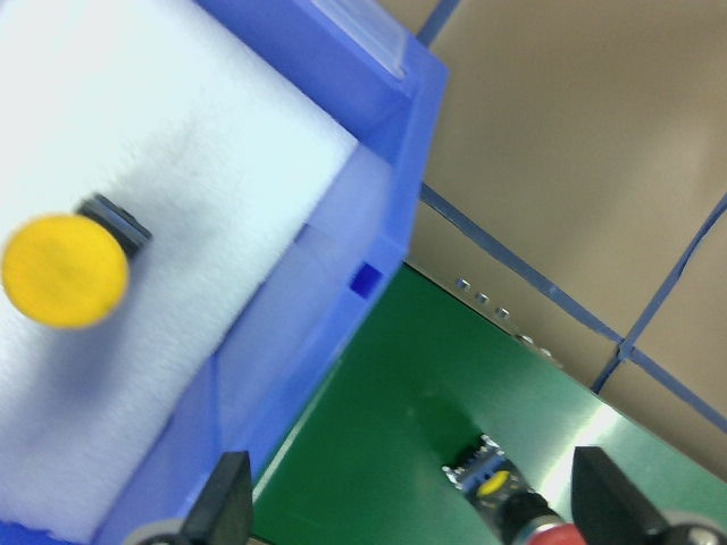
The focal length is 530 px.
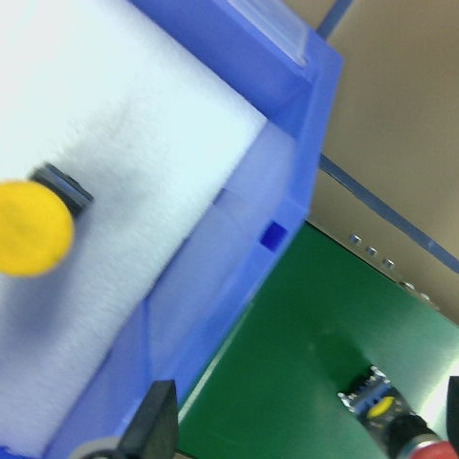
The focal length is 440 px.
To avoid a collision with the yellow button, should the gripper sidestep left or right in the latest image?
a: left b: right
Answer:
b
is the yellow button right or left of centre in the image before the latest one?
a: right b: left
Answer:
b
